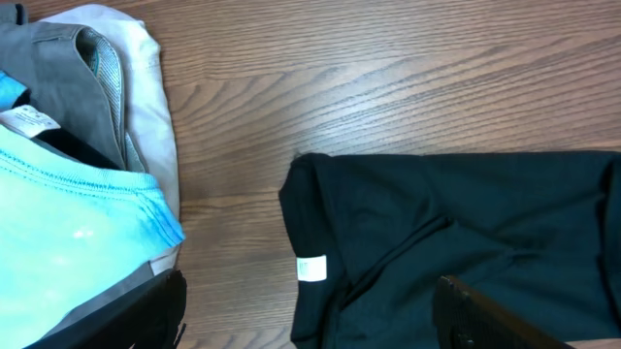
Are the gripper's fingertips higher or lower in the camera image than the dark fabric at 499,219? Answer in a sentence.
The gripper's fingertips are lower in the camera image.

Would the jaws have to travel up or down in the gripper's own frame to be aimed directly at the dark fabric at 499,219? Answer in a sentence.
In the gripper frame, pointing straight at the dark fabric at 499,219 requires the gripper to move down.

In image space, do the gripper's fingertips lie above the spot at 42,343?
Yes.

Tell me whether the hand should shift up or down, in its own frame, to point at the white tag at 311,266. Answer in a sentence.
To aim directly at the white tag at 311,266, the end effector must shift, in its own frame, down.

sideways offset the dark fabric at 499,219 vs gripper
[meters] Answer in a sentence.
Relative to the jaws, the side-to-side position of the dark fabric at 499,219 is 0.21 m to the right.

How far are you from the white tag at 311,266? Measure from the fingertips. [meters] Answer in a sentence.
Measured at the fingertips, my distance to the white tag at 311,266 is 0.25 m.

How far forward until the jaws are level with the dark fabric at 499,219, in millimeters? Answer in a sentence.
Measured along the approach axis, the fingertips are short of the dark fabric at 499,219 by 216 mm.

